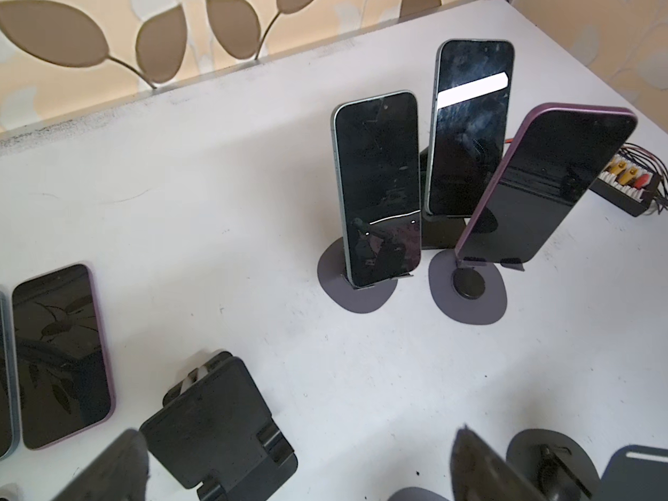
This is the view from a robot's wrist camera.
Horizontal move in the image needed to bring the empty black folding stand at (219, 443) to the dark phone: right.
Sliding the dark phone over to the empty black folding stand at (219, 443) would move it in the image in this vertical direction: down.
